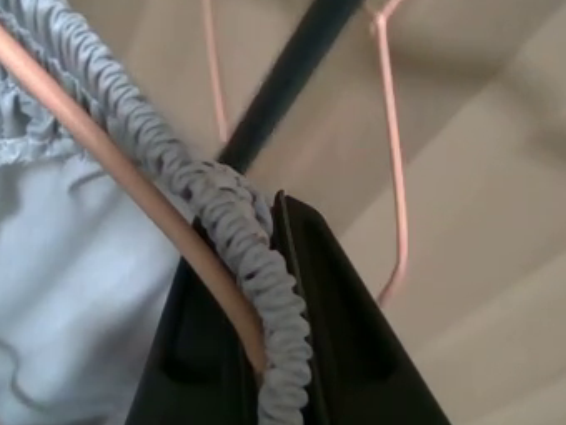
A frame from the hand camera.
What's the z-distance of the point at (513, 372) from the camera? Roughly 76.6 centimetres.
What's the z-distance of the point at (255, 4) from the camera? Roughly 46.5 centimetres.
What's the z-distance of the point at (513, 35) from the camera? Roughly 48.1 centimetres.
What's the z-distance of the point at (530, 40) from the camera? Roughly 48.5 centimetres.
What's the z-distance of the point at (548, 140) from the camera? Roughly 55.6 centimetres.
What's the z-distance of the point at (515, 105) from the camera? Roughly 53.5 centimetres.
